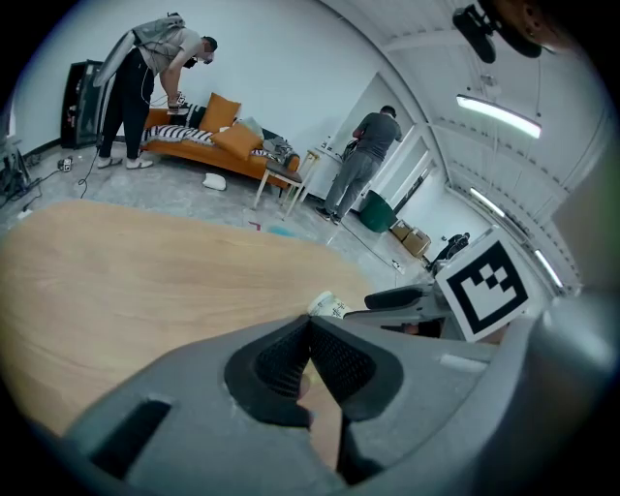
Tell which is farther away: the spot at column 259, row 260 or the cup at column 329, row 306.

spot at column 259, row 260

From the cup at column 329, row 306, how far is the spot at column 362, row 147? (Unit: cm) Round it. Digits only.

195

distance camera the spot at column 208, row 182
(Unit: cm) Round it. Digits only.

112

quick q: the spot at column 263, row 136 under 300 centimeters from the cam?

yes

